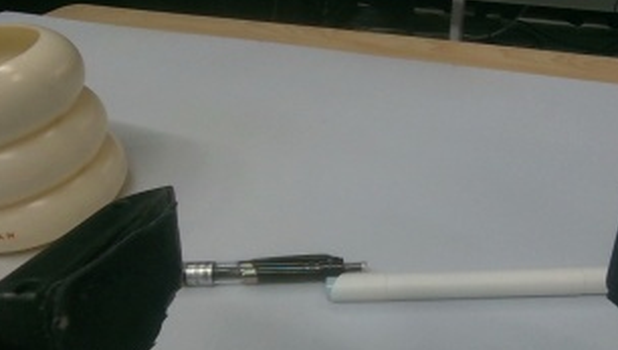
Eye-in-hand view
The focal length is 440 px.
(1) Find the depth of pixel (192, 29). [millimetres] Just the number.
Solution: 566
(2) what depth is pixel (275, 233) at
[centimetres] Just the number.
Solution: 24.9
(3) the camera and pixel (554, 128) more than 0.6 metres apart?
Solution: No.
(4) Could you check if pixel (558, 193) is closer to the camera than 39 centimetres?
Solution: Yes.
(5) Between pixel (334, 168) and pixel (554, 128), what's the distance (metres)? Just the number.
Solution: 0.159
